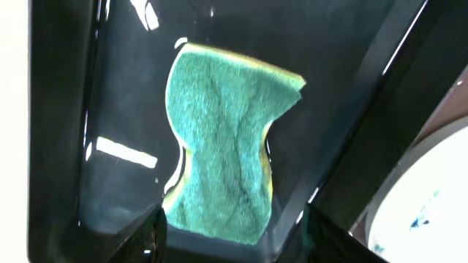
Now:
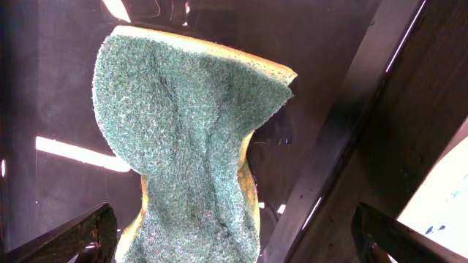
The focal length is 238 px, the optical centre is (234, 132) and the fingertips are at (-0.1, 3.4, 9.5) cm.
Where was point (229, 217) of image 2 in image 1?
[250, 185]
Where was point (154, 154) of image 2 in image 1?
[203, 133]
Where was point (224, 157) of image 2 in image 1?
[250, 139]
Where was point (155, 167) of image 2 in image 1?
[202, 142]
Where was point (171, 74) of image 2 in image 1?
[219, 79]
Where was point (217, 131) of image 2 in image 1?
[246, 120]
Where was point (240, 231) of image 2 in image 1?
[257, 197]
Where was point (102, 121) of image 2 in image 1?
[170, 108]
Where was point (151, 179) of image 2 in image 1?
[197, 151]
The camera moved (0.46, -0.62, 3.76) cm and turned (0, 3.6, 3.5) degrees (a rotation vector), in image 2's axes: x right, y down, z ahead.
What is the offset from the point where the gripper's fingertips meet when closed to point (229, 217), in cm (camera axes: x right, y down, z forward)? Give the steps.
Match in image 1: (250, 185)
Lens distortion: small
With the camera's turn undone = (250, 185) rotated by (0, -3.6, -3.5) degrees = (238, 184)
Shift in y = 184 - 217 = -33 px
Pixels from centre = 184 - 132 = 52 px
Depth = (focal length * move down - pixels from centre * move ahead) / shift = (238 * (-0.62) - 52 * 3.76) / (-33) = (-147.56 - 195.52) / (-33) = -343.08 / (-33) = 10.4 cm
Right of the camera = (x - centre x) * depth / focal length = (229 - 234) * 10.4 / 238 = -0.2 cm
Down from the camera = (y - centre y) * depth / focal length = (217 - 132) * 10.4 / 238 = 3.7 cm
Offset = (right, down, depth) - fingertips = (-0.2, 3.7, 10.4) - (-0.1, 3.4, 9.5) = (-0.1, 0.3, 0.9) cm
Would closing now pinch that exact spot? maybe
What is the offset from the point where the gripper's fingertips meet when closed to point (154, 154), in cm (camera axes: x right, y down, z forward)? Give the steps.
Match in image 1: (203, 133)
Lens distortion: small
With the camera's turn undone = (203, 133) rotated by (0, -3.6, -3.5) degrees = (188, 135)
Shift in x = 188 - 154 = 34 px
Pixels from centre = 188 - 234 = -46 px
Depth = (focal length * move right - pixels from centre * move ahead) / shift = (238 * 0.46 - (-46) * 3.76) / 34 = (109.48 - (-172.96)) / 34 = 282.44 / 34 = 8.3 cm
Right of the camera = (x - centre x) * depth / focal length = (154 - 234) * 8.3 / 238 = -2.8 cm
Down from the camera = (y - centre y) * depth / focal length = (154 - 132) * 8.3 / 238 = 0.8 cm
Offset = (right, down, depth) - fingertips = (-2.8, 0.8, 8.3) - (-0.1, 3.4, 9.5) = (-2.7, -2.6, -1.2) cm
Would closing now pinch that exact spot? no
